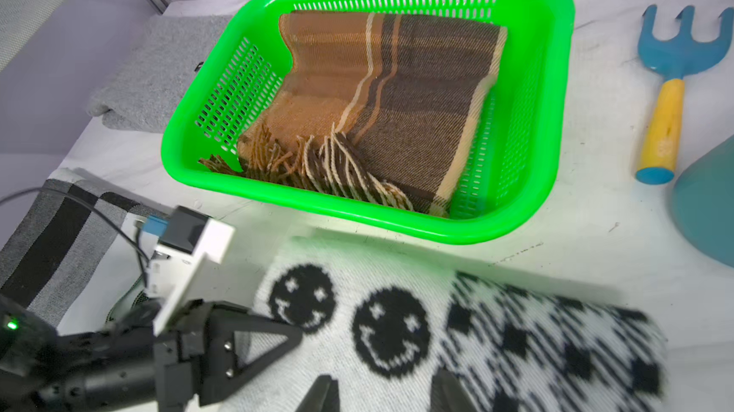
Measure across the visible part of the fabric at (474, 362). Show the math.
Real span ≈ 30.3 cm
Edges: (277, 362), (664, 362)
Span in the image = 664 - 277 = 387 px
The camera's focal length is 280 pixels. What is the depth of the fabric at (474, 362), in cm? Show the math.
Depth = focal length × real span / span in the image = 280 × 30.3 / 387 = 21.9 cm
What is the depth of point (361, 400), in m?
0.235
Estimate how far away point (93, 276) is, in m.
0.388
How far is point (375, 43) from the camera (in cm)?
32.4
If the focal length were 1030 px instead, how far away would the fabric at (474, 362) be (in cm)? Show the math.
Depth = focal length × real span / span in the image = 1030 × 30.3 / 387 = 80.6 cm
